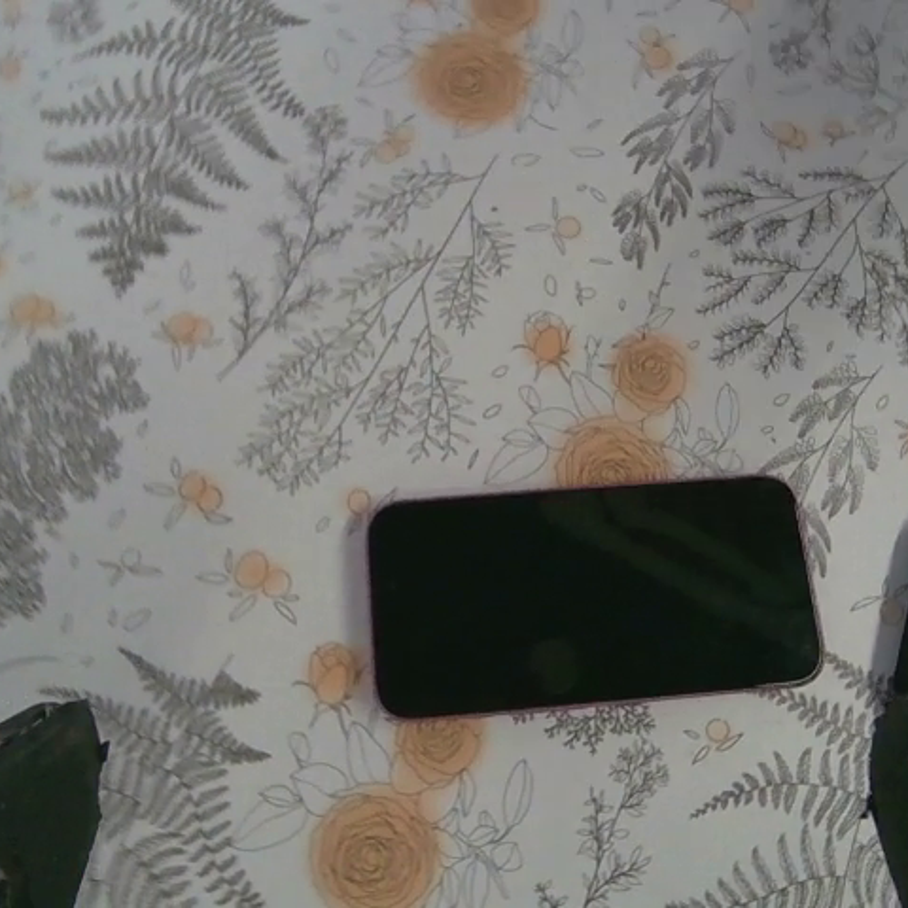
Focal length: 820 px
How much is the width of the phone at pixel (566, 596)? My estimate is 0.070 meters.
